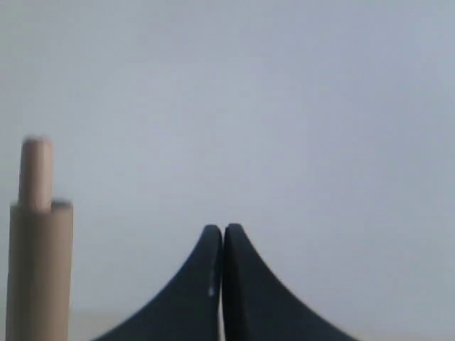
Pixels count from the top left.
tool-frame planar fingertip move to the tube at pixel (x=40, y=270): 15 cm to the left and 12 cm down
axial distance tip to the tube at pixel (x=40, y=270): 14 cm
